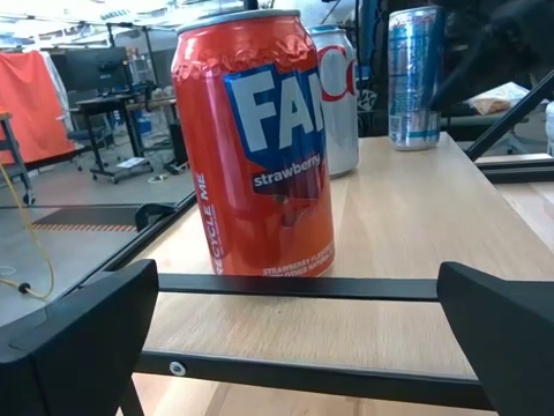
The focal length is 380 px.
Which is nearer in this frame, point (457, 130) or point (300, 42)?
point (300, 42)

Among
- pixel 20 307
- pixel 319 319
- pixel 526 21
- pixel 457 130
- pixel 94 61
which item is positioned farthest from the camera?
pixel 94 61

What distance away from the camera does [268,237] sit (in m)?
0.191

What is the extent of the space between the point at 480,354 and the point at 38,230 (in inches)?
156.55

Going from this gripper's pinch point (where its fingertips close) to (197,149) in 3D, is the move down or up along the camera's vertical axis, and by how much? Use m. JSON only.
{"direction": "up", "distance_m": 0.049}

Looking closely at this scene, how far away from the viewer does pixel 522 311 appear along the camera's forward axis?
0.256ft

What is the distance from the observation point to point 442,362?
0.407 ft

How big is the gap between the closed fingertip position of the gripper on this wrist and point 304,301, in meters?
0.060

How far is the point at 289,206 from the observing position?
0.620ft

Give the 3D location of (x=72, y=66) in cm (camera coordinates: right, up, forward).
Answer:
(-221.1, 152.6, 394.2)

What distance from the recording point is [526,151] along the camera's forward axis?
801 millimetres

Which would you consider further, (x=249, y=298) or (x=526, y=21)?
(x=526, y=21)

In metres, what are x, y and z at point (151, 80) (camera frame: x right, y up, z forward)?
(-1.747, 1.778, 5.149)

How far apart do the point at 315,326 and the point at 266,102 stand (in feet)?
0.327

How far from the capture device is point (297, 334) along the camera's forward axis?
0.475 ft

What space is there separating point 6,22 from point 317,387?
6454 millimetres

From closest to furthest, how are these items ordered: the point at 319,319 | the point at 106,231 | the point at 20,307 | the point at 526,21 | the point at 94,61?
the point at 319,319, the point at 526,21, the point at 20,307, the point at 106,231, the point at 94,61

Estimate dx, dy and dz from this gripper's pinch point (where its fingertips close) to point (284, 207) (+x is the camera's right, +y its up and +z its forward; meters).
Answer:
(-0.003, 0.020, 0.079)

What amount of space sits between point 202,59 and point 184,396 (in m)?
0.272

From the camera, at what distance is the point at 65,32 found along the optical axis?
5.019 m

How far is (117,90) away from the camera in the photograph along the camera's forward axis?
450.9 centimetres

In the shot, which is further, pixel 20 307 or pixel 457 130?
pixel 20 307

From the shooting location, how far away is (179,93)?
18.1 cm

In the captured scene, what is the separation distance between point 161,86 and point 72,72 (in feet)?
4.598

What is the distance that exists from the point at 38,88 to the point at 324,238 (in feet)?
19.947

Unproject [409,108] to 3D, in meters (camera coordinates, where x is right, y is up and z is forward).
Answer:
(0.146, 0.111, 0.419)

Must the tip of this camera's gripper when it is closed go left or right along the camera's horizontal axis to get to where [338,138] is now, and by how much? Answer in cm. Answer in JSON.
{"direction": "right", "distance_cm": 5.1}
